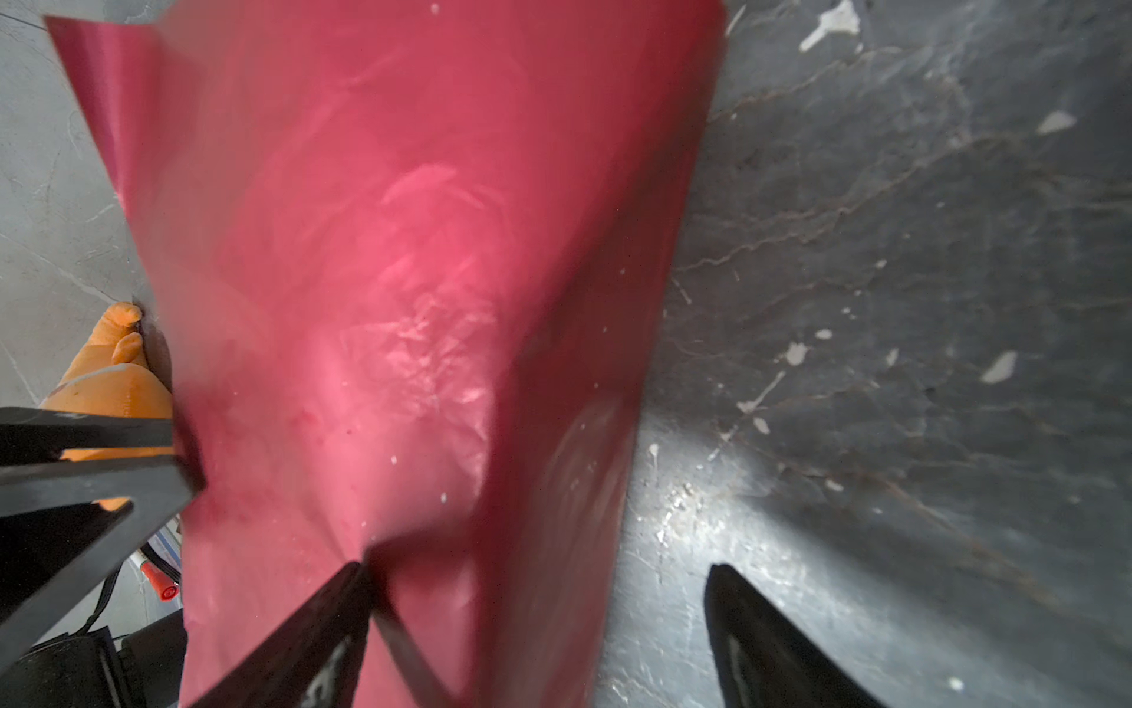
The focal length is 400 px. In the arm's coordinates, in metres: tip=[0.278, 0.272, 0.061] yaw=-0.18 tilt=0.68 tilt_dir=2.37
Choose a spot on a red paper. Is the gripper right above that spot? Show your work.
Red paper: at (402, 180)
Going straight down, the gripper lands at: (620, 496)
Error right in the picture: about -0.004 m
Error up in the picture: about 0.079 m
Picture right, in the arm's axes = (cos(yaw), sin(yaw)) = (cos(-0.18), sin(-0.18)) = (0.984, -0.179)
Picture up, in the arm's axes = (-sin(yaw), cos(yaw)) = (0.179, 0.984)
Move = error right * picture right + error up * picture up = -0.004 * (0.984, -0.179) + 0.079 * (0.179, 0.984) = (0.010, 0.078) m
Target = tip + move = (0.278, 0.272) + (0.010, 0.078) = (0.288, 0.350) m
Distance to move = sqrt(0.010^2 + 0.078^2) = 0.079 m
Lined up (within 0.02 m)? 0.079 >= 0.02, so no
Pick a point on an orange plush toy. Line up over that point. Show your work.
Orange plush toy: at (108, 384)
Going straight down, the gripper lands at: (620, 496)
Error right in the picture: about -0.428 m
Error up in the picture: about 0.002 m
Picture right, in the arm's axes = (cos(yaw), sin(yaw)) = (cos(-0.18), sin(-0.18)) = (0.984, -0.179)
Picture up, in the arm's axes = (-sin(yaw), cos(yaw)) = (0.179, 0.984)
Move = error right * picture right + error up * picture up = -0.428 * (0.984, -0.179) + 0.002 * (0.179, 0.984) = (-0.421, 0.079) m
Target = tip + move = (0.278, 0.272) + (-0.421, 0.079) = (-0.143, 0.351) m
Distance to move = sqrt((-0.421)^2 + 0.079^2) = 0.428 m
Already lined up (within 0.02 m)? 0.428 >= 0.02, so no
